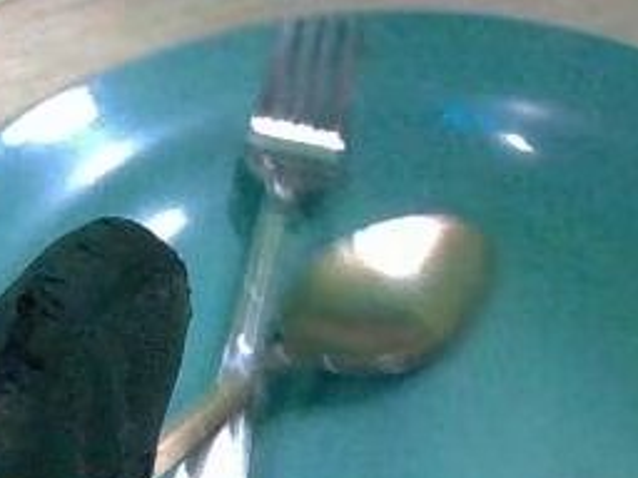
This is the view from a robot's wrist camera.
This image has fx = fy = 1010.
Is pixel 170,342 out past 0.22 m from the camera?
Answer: No
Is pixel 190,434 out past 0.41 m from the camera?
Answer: No
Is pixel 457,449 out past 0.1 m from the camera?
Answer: Yes
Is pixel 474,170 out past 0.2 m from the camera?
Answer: Yes
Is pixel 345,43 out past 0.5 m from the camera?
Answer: No
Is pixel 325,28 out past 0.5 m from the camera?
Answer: No
